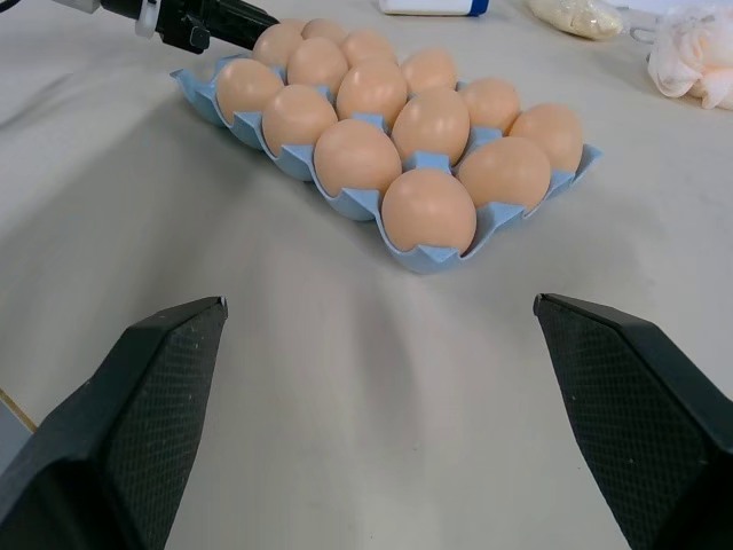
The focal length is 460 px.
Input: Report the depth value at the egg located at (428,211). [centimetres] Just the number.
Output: 19.8
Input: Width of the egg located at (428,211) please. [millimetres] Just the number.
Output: 43
